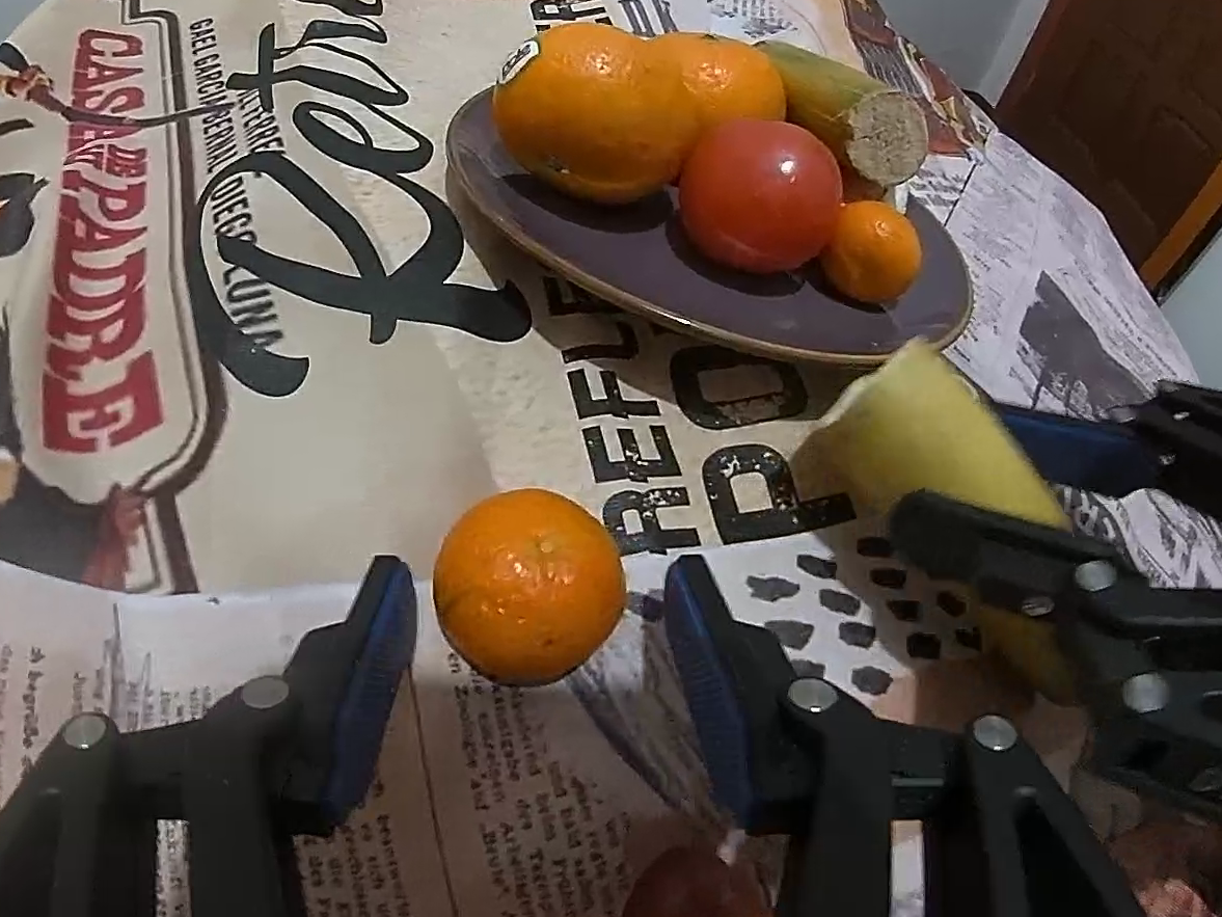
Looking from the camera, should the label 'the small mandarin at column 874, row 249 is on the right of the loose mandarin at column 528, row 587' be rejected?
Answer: No
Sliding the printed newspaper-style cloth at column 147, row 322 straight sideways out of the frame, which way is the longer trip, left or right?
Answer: Right
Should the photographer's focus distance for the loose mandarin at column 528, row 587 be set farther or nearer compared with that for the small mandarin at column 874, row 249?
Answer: Nearer
